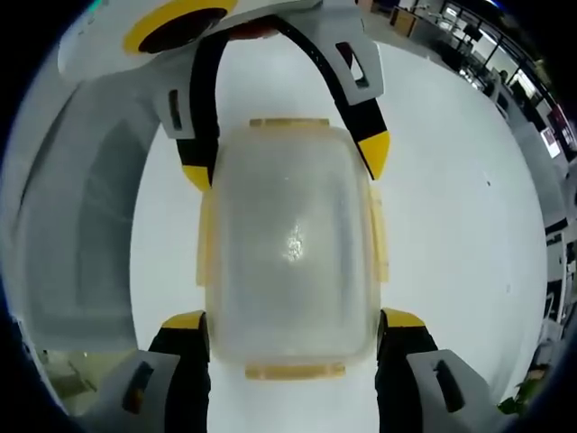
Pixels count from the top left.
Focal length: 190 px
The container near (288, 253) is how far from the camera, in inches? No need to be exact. Looks like 5 inches.
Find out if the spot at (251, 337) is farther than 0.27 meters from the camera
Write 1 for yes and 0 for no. 0
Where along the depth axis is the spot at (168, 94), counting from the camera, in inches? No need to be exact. That's 3 inches.
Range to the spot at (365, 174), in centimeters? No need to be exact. 15 centimeters or so.
